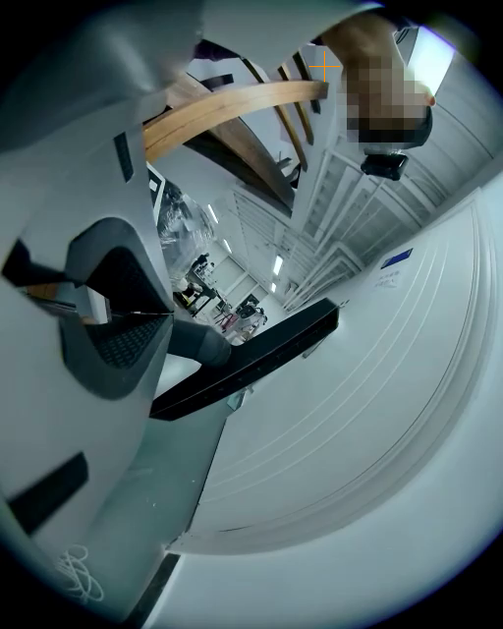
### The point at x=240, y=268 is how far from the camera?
15.5 ft

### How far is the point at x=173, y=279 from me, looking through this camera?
4.4 ft

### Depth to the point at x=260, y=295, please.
15.5 ft

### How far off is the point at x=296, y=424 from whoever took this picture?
1.6 ft

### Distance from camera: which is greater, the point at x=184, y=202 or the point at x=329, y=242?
the point at x=329, y=242

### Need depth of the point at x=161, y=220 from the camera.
2.7 ft

